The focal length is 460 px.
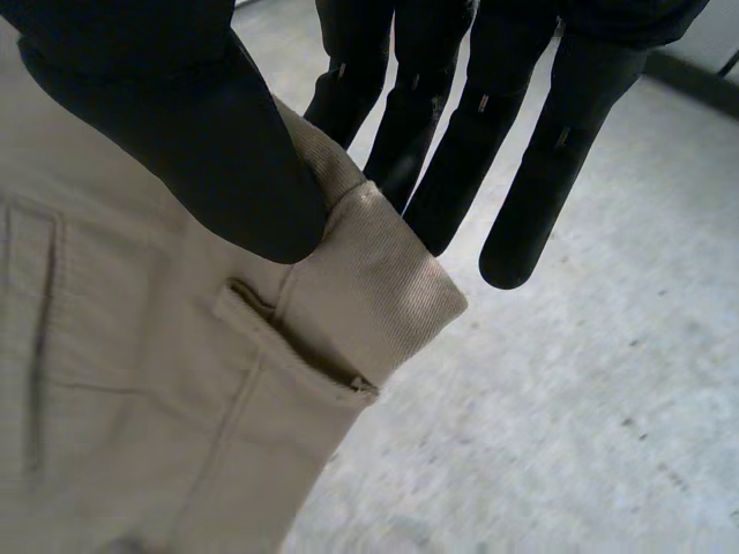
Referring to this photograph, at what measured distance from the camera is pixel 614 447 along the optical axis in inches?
22.29

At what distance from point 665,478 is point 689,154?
74.5cm

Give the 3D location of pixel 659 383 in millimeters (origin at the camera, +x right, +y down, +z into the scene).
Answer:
(411, 154, 629)

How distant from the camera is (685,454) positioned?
1.882 feet

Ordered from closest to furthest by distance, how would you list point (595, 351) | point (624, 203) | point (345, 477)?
1. point (345, 477)
2. point (595, 351)
3. point (624, 203)

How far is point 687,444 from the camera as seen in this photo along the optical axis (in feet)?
1.907

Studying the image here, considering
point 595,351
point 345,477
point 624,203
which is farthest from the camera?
point 624,203

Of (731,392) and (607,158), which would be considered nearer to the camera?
(731,392)

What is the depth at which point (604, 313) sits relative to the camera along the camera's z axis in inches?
27.05

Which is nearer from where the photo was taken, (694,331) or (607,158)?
(694,331)

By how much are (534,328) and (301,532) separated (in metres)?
0.406

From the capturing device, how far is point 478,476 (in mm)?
519

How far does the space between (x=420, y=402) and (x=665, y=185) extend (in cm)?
71.5

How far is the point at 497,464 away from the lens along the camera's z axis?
1.740ft

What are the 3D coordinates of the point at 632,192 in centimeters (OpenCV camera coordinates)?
(51.4, -15.6, 87.1)

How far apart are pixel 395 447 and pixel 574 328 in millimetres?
328

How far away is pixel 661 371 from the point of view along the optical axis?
642 millimetres

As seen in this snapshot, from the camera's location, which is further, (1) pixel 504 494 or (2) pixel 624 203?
(2) pixel 624 203

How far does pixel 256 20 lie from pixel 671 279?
978 mm

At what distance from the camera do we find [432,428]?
54.1cm

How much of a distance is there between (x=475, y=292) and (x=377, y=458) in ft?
0.935

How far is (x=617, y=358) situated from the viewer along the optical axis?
644mm

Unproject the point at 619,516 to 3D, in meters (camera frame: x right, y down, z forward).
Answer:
(0.292, 0.280, 0.518)
